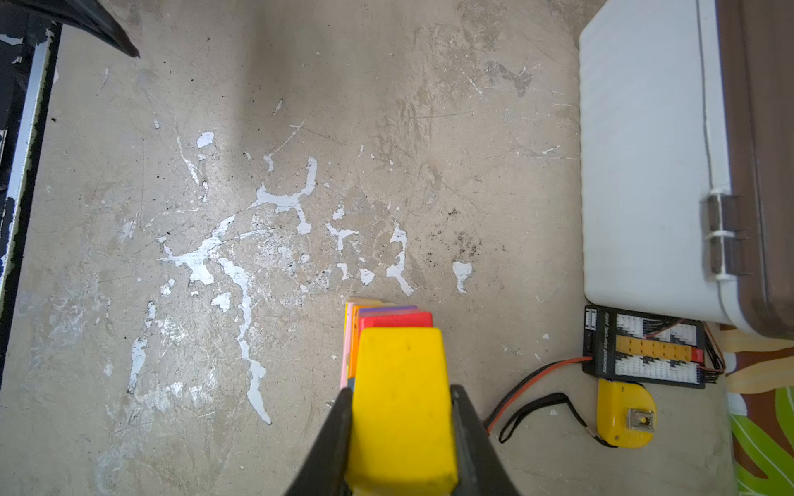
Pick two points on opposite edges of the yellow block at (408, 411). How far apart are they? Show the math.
Actual span ≈ 2.9 cm
Edges: (352, 411), (451, 411)
Span in the image = 451 − 352 = 99 px
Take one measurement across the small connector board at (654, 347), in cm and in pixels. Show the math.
Actual span ≈ 13.0 cm
Edges: (584, 340), (703, 353)
Span in the image = √((703 − 584)² + (353 − 340)²) = 120 px
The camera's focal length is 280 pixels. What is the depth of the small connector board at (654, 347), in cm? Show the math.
Depth = focal length × actual span ÷ span in the image = 280 × 13.0 ÷ 120 = 30.3 cm
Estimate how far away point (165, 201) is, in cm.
24.9
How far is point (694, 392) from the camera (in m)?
0.321
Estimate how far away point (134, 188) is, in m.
0.246
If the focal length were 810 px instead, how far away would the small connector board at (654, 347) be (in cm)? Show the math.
Depth = focal length × actual span ÷ span in the image = 810 × 13.0 ÷ 120 = 87.8 cm
